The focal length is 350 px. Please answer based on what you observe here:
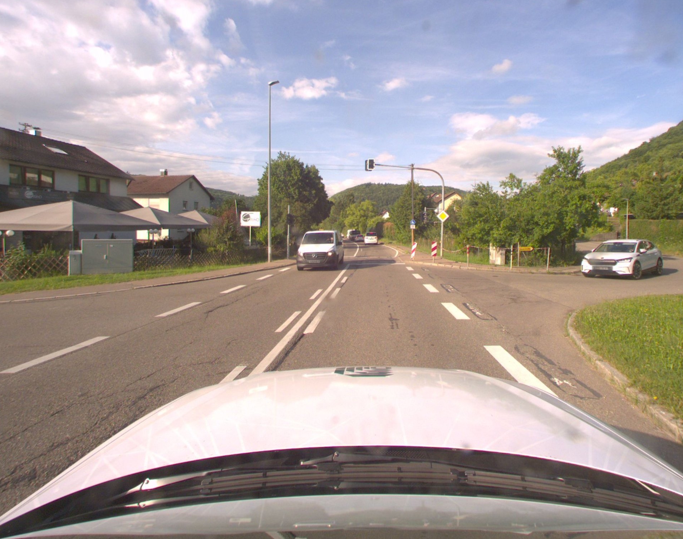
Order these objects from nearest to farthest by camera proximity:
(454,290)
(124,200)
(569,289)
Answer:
(454,290) → (569,289) → (124,200)

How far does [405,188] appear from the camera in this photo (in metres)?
44.5

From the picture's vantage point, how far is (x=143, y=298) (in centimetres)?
1015

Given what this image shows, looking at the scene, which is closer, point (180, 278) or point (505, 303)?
point (505, 303)

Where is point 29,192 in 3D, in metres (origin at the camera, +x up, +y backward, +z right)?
(5.24, -24.21, -21.05)

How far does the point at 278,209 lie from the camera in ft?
154

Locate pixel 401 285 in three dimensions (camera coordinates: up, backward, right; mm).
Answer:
(-470, -10576, 1874)

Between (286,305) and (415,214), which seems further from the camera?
(415,214)

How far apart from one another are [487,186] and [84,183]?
3172 cm

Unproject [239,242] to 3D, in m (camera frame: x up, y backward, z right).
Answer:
(1.70, -21.81, -6.26)

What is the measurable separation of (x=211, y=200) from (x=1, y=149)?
85.6 ft

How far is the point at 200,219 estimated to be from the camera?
29.5 m

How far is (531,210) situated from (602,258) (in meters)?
4.66

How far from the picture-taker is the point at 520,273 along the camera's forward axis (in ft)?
49.2

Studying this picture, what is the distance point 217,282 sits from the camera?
13.2 metres

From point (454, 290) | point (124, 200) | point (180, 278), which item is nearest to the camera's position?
point (454, 290)

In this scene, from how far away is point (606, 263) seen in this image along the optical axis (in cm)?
1348

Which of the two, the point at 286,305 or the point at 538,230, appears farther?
the point at 538,230

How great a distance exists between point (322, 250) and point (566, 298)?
10164mm

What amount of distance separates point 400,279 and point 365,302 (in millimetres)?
4368

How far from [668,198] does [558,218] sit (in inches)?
1080

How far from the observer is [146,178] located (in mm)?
46507

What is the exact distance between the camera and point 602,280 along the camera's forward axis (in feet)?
41.5
